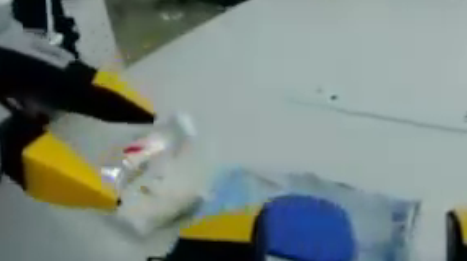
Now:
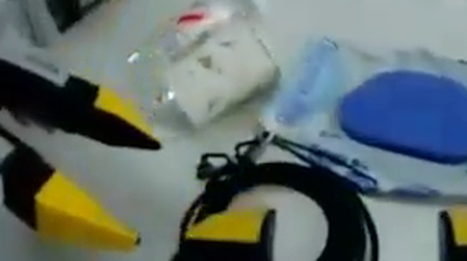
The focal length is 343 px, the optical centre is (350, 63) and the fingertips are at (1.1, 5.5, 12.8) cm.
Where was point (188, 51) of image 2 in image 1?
[132, 177]
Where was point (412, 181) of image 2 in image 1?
out of view
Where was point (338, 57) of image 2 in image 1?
[244, 184]
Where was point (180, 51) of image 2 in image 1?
[127, 176]
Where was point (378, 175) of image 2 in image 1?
out of view
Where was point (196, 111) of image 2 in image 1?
[140, 225]
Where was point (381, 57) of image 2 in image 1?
[277, 182]
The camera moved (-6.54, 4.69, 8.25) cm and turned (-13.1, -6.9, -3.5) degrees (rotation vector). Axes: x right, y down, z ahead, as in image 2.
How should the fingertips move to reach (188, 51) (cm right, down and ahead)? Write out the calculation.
Same point in image 1: (132, 177)
Lens distortion: too large to triangulate
Depth ≈ 24.7 cm
Right of the camera ≈ -12.7 cm
Down from the camera ≈ -0.9 cm
Offset = (right, down, depth) - fingertips = (-12.7, -0.9, 24.7) - (1.1, 5.5, 12.8) = (-13.8, -6.4, 11.9) cm
Would the fingertips close on that exact spot? no
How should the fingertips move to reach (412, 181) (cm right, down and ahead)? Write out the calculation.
Same point in image 1: out of view, so can't triangulate
Depth ≈ 20.1 cm
Right of the camera ≈ 3.8 cm
Down from the camera ≈ 7.4 cm
Offset = (right, down, depth) - fingertips = (3.8, 7.4, 20.1) - (1.1, 5.5, 12.8) = (2.7, 1.9, 7.3) cm
Would the fingertips close on that exact spot? no
